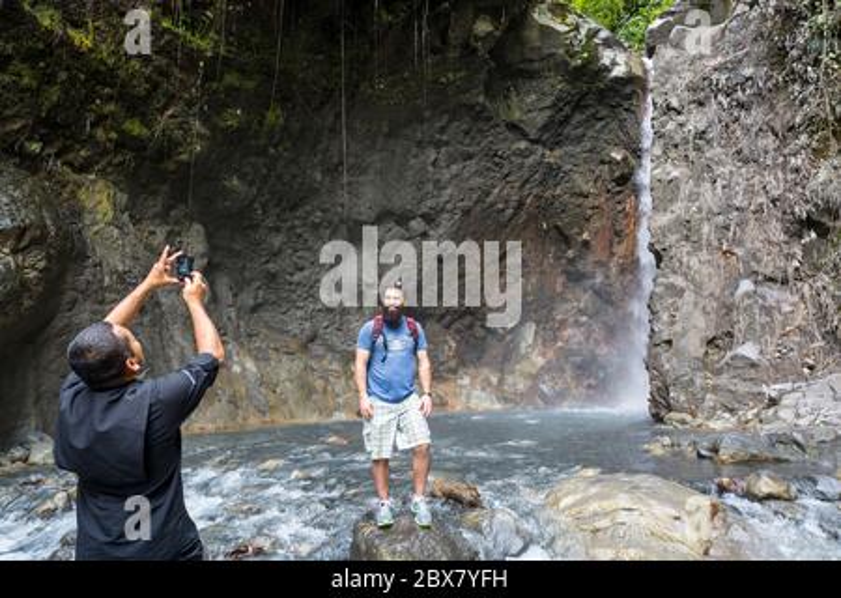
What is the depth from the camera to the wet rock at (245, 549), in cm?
514.8
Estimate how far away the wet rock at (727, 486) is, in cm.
604.7
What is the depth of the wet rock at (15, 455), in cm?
843.8
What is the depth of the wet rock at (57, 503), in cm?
639.1
